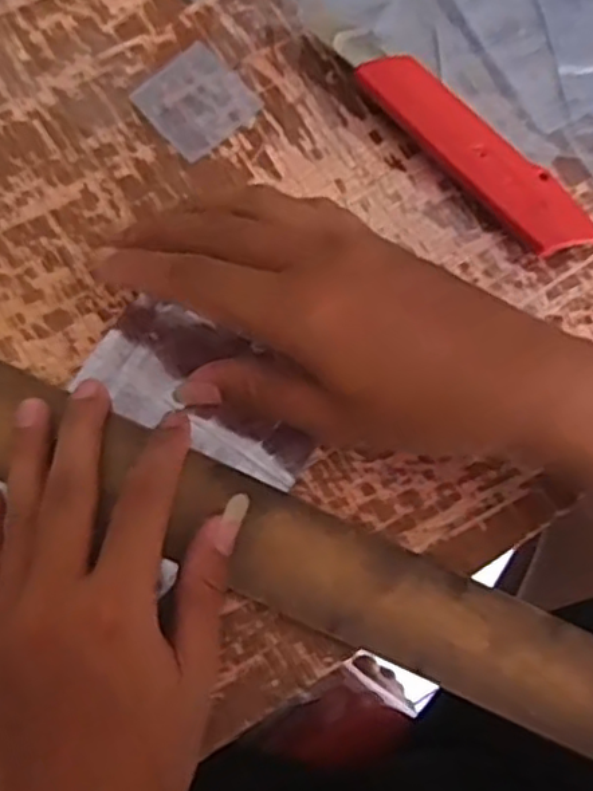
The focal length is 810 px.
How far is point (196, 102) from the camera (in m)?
0.388
